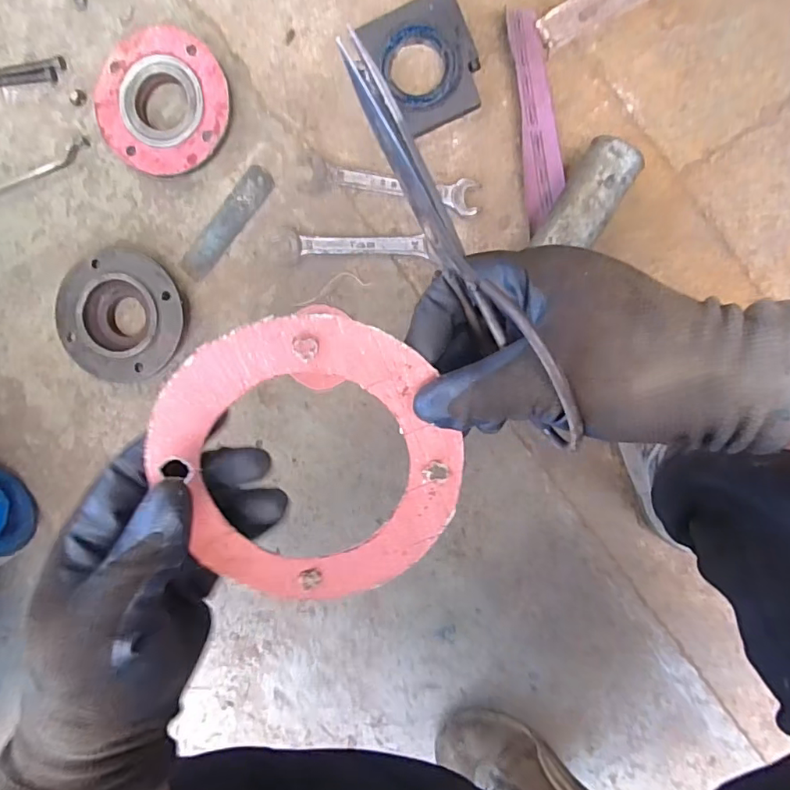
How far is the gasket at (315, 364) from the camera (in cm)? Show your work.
Edges: (143, 453), (464, 453)
Actual size parallel to the image plane ~ 15.9 cm
Size in the image = 464 - 143 = 321 px
Focal length ~ 520 px
Distance from the camera = focal length * actual size / size in the image = 520 * 15.9 / 321 = 25.8 cm
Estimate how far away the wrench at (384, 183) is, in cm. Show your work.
Edges: (310, 183), (477, 208)
Actual size parallel to the image plane ~ 19.4 cm
Size in the image = sqrt((477 - 310)**2 + (208 - 183)**2) = 169 px
Distance from the camera = focal length * actual size / size in the image = 520 * 19.4 / 169 = 59.7 cm
